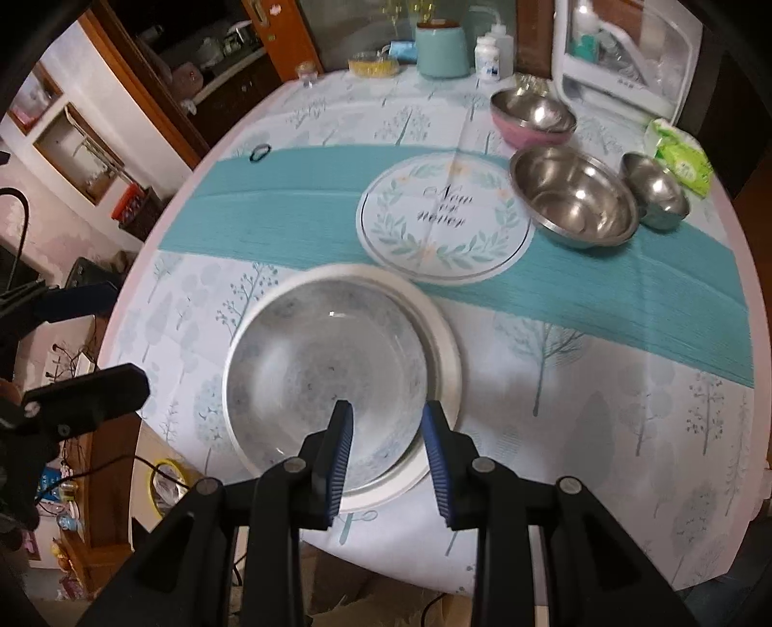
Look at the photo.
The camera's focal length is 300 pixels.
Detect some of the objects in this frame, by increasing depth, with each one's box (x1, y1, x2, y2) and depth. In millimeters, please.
- white round plate: [223, 264, 461, 512], 228 mm
- white round plate: [225, 279, 427, 493], 264 mm
- stainless steel bowl: [510, 146, 639, 248], 266 mm
- stainless steel bowl: [490, 87, 577, 134], 287 mm
- pink metal bowl: [490, 88, 577, 149], 297 mm
- white round plate: [356, 152, 534, 286], 297 mm
- black ring: [249, 144, 272, 163], 434 mm

